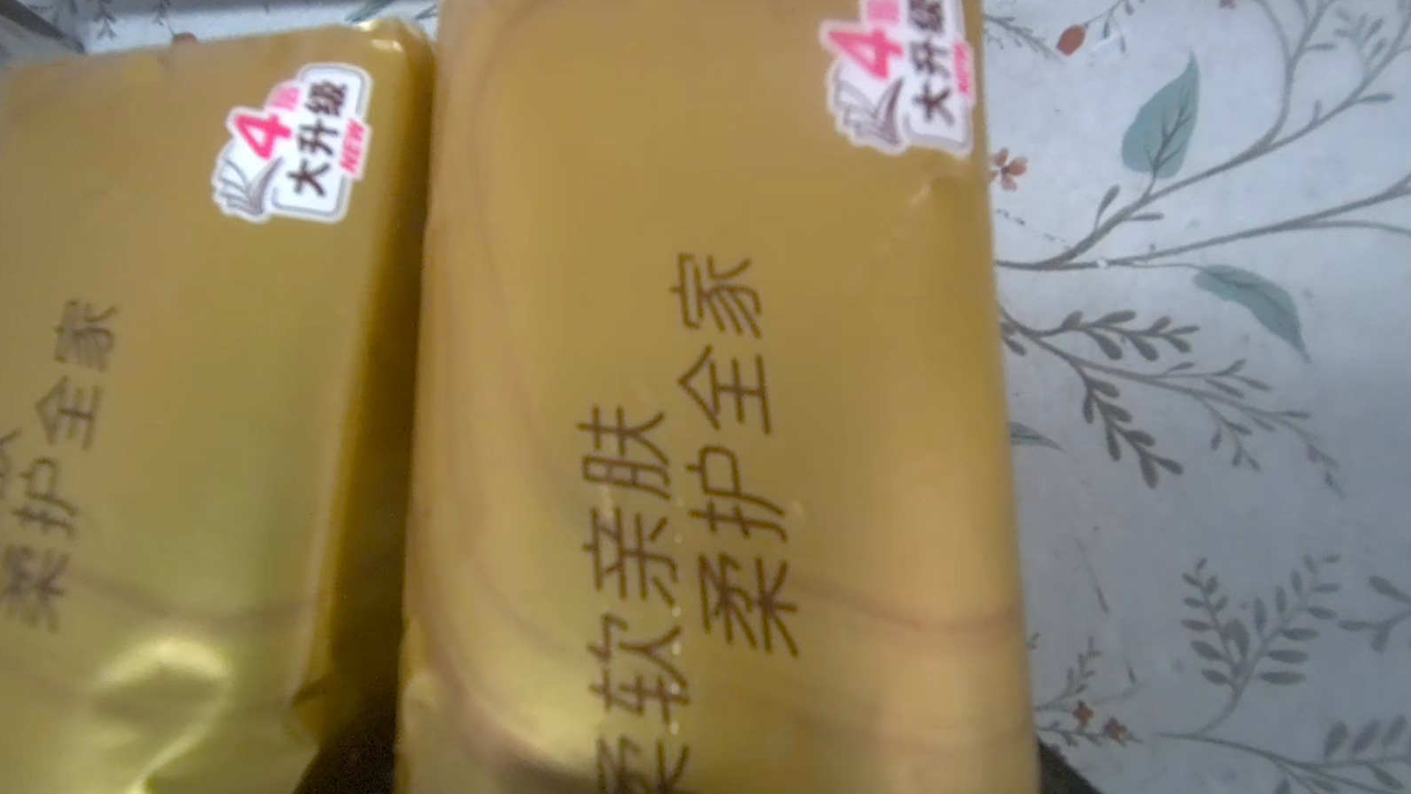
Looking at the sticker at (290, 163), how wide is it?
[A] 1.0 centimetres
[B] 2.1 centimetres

B

